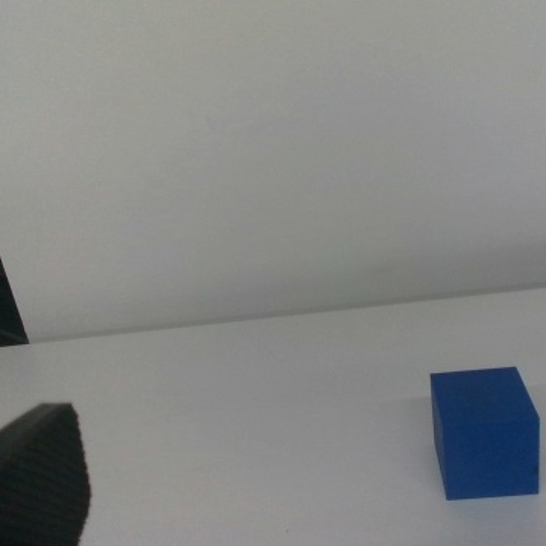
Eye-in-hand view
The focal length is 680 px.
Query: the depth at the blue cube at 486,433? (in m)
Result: 0.353
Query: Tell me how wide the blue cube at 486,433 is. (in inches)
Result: 2.1
